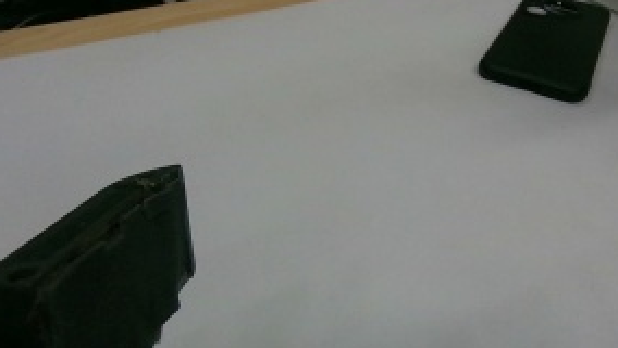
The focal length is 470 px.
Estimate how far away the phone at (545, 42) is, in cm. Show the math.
True size ≈ 7.2 cm
Edges: (502, 30), (596, 57)
Size in the image = √((596 − 502)² + (57 − 30)²) = 98 px
Depth = focal length × true size ÷ size in the image = 470 × 7.2 ÷ 98 = 34.5 cm
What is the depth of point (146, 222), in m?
0.076
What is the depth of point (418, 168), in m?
0.260
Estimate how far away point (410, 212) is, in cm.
23.6
